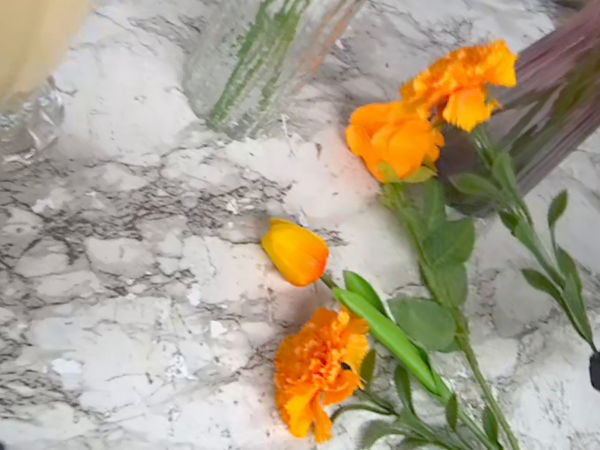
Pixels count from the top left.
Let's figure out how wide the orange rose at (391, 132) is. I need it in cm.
5.6 cm
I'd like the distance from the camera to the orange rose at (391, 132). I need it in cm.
43.2 cm
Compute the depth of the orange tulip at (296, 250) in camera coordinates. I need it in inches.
14.6 in
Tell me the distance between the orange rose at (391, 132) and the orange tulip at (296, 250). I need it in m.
0.117 m
